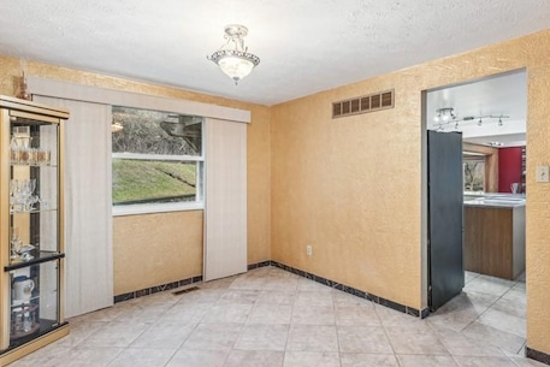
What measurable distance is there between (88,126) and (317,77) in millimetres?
2419

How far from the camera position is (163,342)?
2811 millimetres

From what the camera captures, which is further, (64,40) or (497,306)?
(497,306)

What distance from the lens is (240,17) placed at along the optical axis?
215 centimetres

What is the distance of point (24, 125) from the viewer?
2.77 m

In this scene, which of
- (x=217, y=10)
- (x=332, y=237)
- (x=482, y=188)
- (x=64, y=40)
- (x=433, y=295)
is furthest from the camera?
(x=482, y=188)

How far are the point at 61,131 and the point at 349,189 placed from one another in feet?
9.46

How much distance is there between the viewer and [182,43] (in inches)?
104

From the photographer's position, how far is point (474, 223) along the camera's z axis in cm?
442

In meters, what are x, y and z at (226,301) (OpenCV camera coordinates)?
(-0.51, 1.28, 3.65)

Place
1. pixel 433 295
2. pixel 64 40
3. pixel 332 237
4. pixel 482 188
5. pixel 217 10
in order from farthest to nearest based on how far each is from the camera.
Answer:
1. pixel 482 188
2. pixel 332 237
3. pixel 433 295
4. pixel 64 40
5. pixel 217 10

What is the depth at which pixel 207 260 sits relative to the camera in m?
4.32

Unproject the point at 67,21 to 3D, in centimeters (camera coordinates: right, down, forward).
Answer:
(-142, -113, 231)

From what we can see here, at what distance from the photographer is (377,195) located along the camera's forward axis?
3461 millimetres

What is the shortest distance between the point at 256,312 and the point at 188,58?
2534 mm

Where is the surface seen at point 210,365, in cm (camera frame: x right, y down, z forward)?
(-46, 131, 246)

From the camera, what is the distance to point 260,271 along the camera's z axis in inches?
187

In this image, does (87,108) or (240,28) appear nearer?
(240,28)

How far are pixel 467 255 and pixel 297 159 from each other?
281 cm

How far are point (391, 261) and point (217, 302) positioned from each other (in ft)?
6.27

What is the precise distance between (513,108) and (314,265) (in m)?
3.88

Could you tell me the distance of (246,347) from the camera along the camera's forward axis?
2689 millimetres

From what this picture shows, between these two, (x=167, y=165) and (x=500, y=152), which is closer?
(x=167, y=165)
